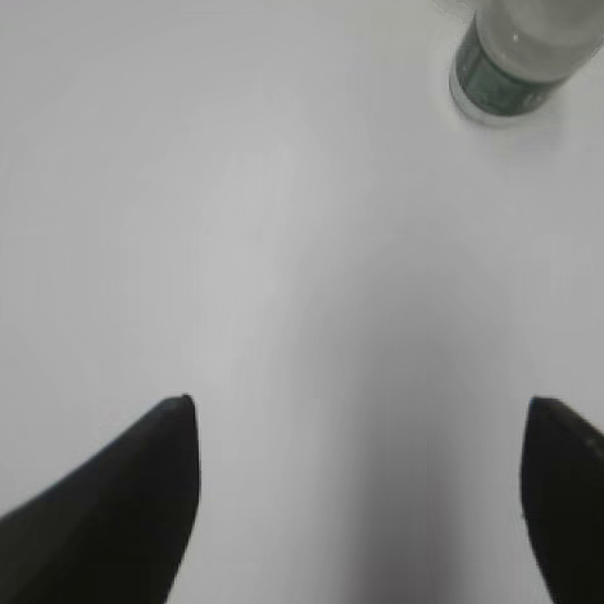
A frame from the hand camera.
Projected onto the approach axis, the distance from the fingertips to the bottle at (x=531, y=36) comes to 7.3 in.
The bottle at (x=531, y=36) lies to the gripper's right.
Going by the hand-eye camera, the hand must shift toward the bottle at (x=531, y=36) up.
